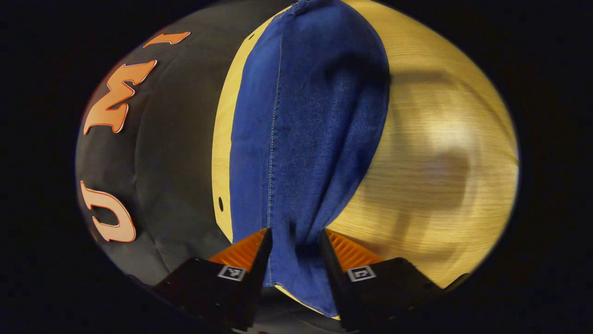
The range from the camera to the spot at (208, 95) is 517 mm.
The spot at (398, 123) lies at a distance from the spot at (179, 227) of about 745 mm.
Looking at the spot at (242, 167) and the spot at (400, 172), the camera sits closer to the spot at (400, 172).
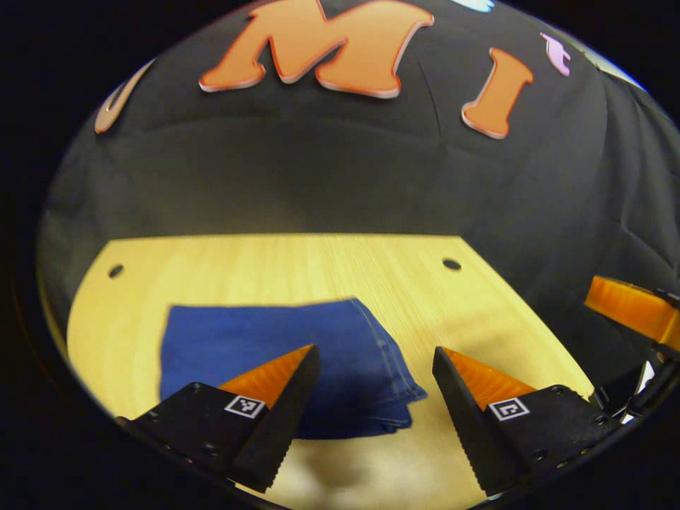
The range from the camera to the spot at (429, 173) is 465 mm.
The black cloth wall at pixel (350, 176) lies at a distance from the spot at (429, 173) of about 185 mm.
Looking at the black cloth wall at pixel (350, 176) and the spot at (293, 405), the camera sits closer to the spot at (293, 405).
